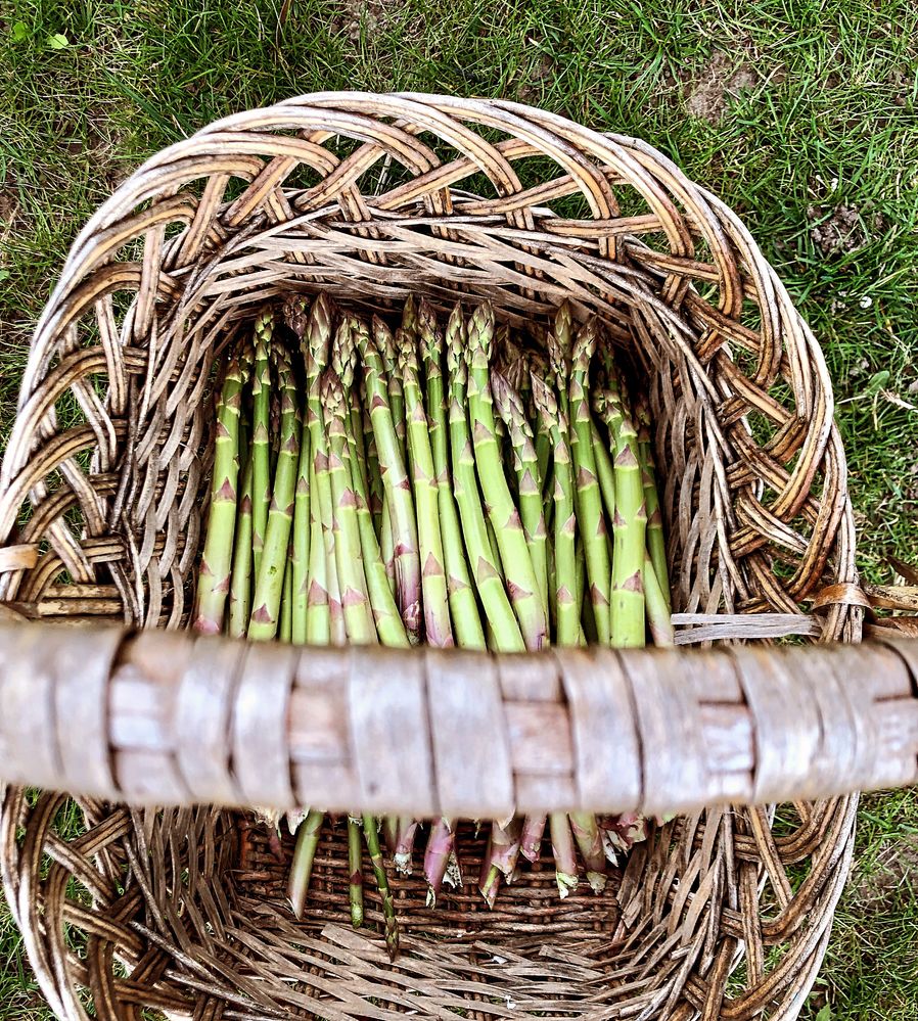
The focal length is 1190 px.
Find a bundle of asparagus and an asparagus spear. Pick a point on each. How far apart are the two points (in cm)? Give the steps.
Bundle of asparagus: pixel (434, 524), depth: about 46.7 cm
Asparagus spear: pixel (501, 490), depth: about 46.6 cm
Gap in the image plane: about 2.9 cm
Depth gap = 46.7 - 46.6 = 0.1 cm
Total distance = sqrt(gap in the image plane^2 + depth gap^2) = sqrt(2.9^2 + 0.1^2) = 2.9 cm
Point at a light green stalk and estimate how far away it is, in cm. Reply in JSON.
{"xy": [473, 501], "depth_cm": 46.6}
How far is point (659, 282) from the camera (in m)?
0.471
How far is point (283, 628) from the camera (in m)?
0.478
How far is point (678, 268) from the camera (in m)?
0.452
